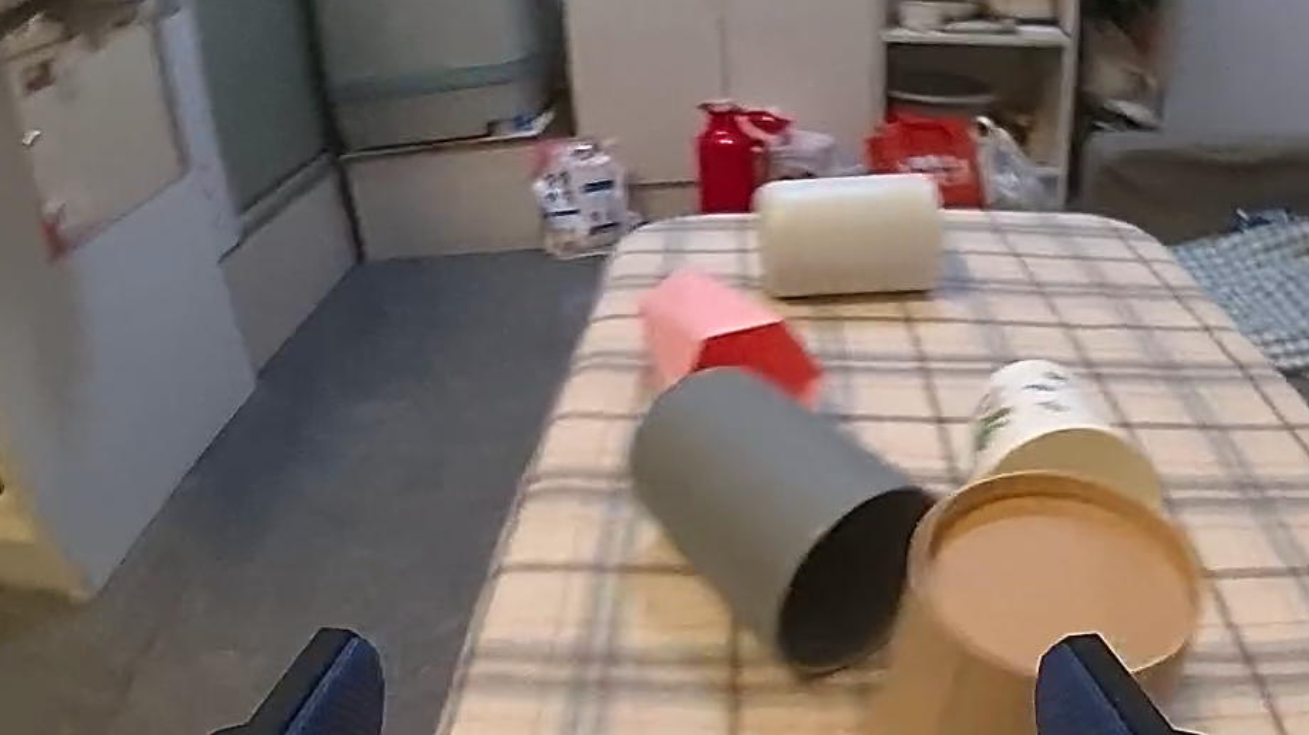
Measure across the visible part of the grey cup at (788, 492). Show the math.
Physical size ≈ 6.5 cm
Endpoints: (719, 592), (834, 428)
Size in the image = √((834 − 719)² + (592 − 428)²) = 200 px
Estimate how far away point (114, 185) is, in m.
1.10
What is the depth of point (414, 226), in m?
2.02
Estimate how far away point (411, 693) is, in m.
0.92
